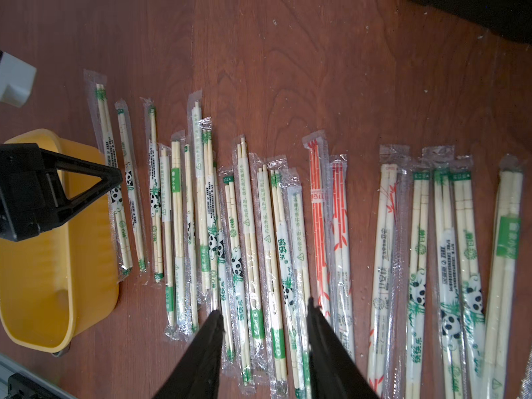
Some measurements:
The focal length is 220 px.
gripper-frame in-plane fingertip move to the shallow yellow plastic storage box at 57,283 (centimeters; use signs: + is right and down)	-33, 18
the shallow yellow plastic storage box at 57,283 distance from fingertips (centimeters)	42
